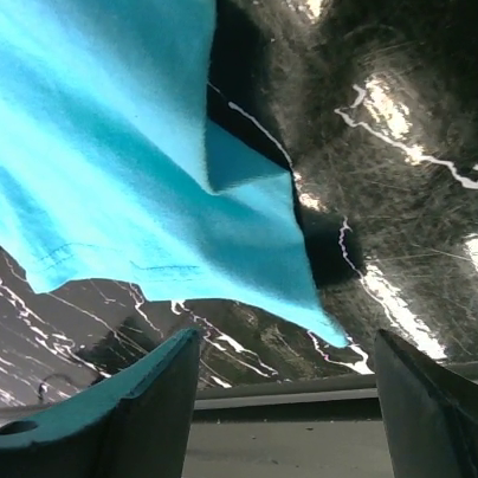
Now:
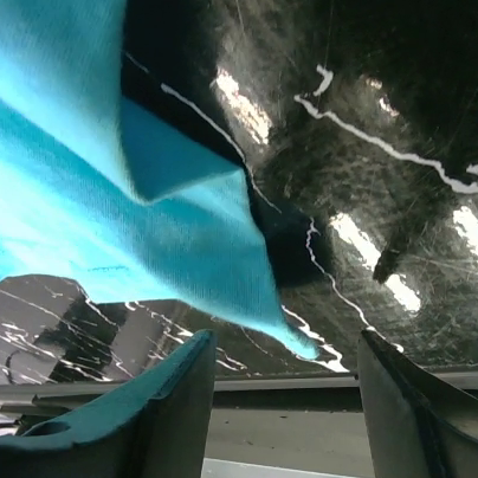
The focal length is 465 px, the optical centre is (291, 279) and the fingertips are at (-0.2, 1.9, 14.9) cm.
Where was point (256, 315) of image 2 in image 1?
[295, 300]
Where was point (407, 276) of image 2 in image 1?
[427, 269]
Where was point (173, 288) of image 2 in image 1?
[225, 274]
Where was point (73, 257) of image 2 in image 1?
[134, 258]
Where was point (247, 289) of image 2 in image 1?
[289, 278]
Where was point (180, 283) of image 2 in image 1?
[231, 271]
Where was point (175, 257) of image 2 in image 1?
[227, 250]
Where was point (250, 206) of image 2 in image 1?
[293, 205]
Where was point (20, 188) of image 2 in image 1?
[101, 193]
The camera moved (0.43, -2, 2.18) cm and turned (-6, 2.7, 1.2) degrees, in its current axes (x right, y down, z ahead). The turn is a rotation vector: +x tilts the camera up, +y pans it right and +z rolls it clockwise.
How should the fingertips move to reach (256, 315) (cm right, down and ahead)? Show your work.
Same point in image 1: (295, 300)
Lens distortion: small
With the camera's turn undone = (295, 300) rotated by (6, -2.7, -1.2) degrees = (273, 251)
Shift in y = 251 - 315 = -64 px
Pixels from centre = 251 - 279 = -28 px
Depth = (focal length * move down - pixels from centre * move ahead) / shift = (465 * (-2) - (-28) * 2.18) / (-64) = (-930 - (-61.04)) / (-64) = -868.96 / (-64) = 13.6 cm
Right of the camera = (x - centre x) * depth / focal length = (256 - 291) * 13.6 / 465 = -1.0 cm
Down from the camera = (y - centre y) * depth / focal length = (315 - 279) * 13.6 / 465 = 1.1 cm
From the fingertips = (right, down, depth) - fingertips = (-1.0, 1.1, 13.6) - (-0.2, 1.9, 14.9) = (-0.8, -0.8, -1.3) cm
If I closed now, would that point be between the fingertips? maybe
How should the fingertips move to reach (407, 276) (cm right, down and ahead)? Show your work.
Same point in image 1: (427, 269)
Lens distortion: small
With the camera's turn undone = (427, 269) rotated by (6, -2.7, -1.2) degrees = (404, 218)
Shift in y = 218 - 276 = -58 px
Pixels from centre = 218 - 279 = -61 px
Depth = (focal length * move down - pixels from centre * move ahead) / shift = (465 * (-2) - (-61) * 2.18) / (-58) = (-930 - (-132.98)) / (-58) = -797.02 / (-58) = 13.7 cm
Right of the camera = (x - centre x) * depth / focal length = (407 - 291) * 13.7 / 465 = 3.4 cm
Down from the camera = (y - centre y) * depth / focal length = (276 - 279) * 13.7 / 465 = -0.1 cm
From the fingertips = (right, down, depth) - fingertips = (3.4, -0.1, 13.7) - (-0.2, 1.9, 14.9) = (3.6, -2.0, -1.2) cm
If I closed now, would that point be between the fingertips? no
